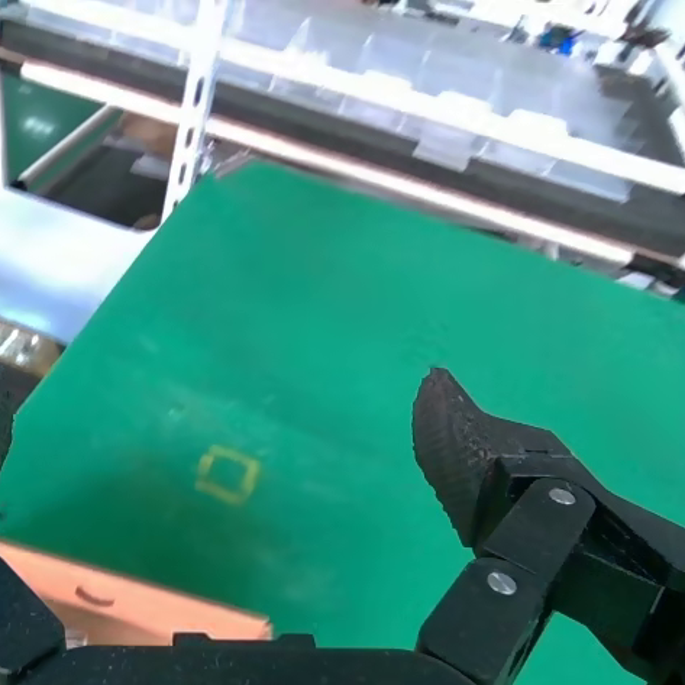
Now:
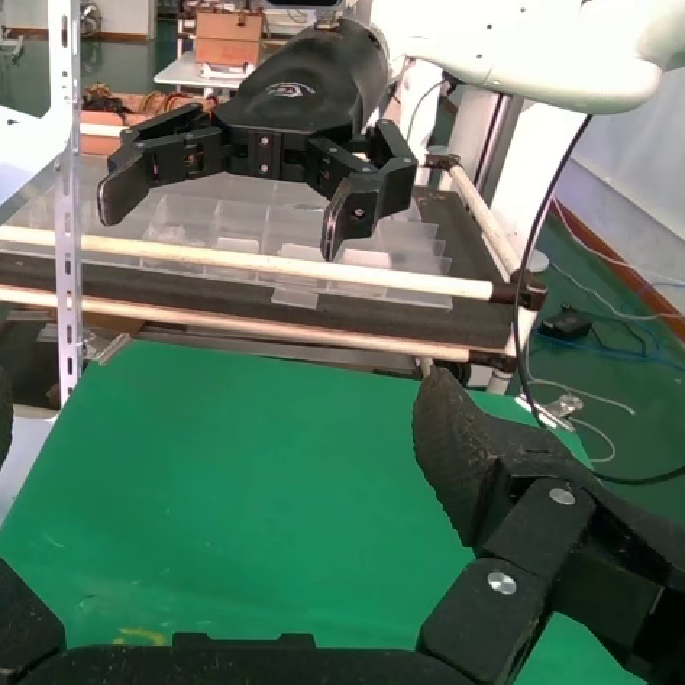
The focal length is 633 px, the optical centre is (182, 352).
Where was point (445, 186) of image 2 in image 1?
[638, 67]
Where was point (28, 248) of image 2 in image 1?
[147, 45]
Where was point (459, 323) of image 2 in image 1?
[632, 219]
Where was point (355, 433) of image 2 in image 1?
[497, 307]
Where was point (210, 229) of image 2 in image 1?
[357, 61]
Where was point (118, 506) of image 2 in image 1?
[220, 323]
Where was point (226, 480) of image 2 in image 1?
[344, 323]
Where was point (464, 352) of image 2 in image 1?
[626, 254]
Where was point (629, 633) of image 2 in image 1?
on the gripper
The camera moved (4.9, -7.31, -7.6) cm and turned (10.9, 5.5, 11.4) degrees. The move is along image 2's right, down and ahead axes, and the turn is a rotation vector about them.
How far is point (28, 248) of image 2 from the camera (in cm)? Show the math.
Same point in image 1: (147, 45)
Lens distortion: small
Without the rotation = (147, 45) rotated by (-10.9, -5.5, -11.4) degrees = (45, 197)
Shift in y = 197 − 248 = -51 px
Pixels from centre = 197 − 352 = -155 px
Depth = (focal length × move down − pixels from centre × move ahead) ÷ shift = (633 × (-7.31) − (-155) × (-7.6)) ÷ (-51) = (-4627.23 − 1178) ÷ (-51) = -5805.23 ÷ (-51) = 113.8 cm
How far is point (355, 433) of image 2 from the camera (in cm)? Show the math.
Same point in image 1: (497, 307)
Lens distortion: small
Without the rotation = (497, 307) rotated by (-10.9, -5.5, -11.4) degrees = (421, 373)
Shift in x = 421 − 355 = 66 px
Pixels from centre = 421 − 182 = 239 px
Depth = (focal length × move right − pixels from centre × move ahead) ÷ shift = (633 × 4.9 − 239 × (-7.6)) ÷ 66 = (3101.7 − (-1816.4)) ÷ 66 = 4918.1 ÷ 66 = 74.5 cm
